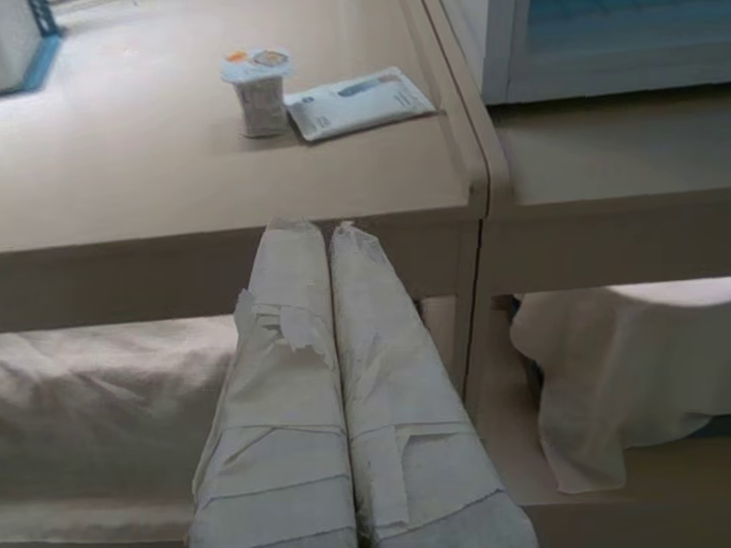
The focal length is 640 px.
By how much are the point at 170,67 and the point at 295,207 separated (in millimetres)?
328

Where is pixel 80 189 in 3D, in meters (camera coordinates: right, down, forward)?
(-0.251, -0.075, 0.545)

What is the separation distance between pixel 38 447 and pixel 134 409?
163mm

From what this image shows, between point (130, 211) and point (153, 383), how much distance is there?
34.8cm

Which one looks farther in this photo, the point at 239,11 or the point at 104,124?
the point at 239,11

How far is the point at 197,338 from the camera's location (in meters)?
0.813

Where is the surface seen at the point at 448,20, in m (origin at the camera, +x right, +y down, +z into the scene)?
(0.081, -0.257, 0.684)

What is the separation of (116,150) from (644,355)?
2.053ft

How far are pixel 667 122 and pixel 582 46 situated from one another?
0.092 m

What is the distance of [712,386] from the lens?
2.722ft

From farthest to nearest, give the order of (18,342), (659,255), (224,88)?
(18,342) > (224,88) > (659,255)

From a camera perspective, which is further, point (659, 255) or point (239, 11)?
point (239, 11)

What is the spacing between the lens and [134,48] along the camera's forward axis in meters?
0.769

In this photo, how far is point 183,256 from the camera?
1.650 ft

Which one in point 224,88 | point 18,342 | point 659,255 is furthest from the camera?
point 18,342

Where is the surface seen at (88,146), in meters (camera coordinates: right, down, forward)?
(-0.268, -0.124, 0.599)

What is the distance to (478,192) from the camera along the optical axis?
19.29 inches

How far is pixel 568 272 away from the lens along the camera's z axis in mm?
559

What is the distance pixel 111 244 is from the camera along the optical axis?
48.9cm

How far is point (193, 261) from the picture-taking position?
0.507m

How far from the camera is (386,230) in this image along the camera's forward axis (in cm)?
50.6

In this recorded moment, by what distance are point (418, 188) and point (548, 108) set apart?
15.5 cm

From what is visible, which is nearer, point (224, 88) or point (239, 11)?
point (224, 88)
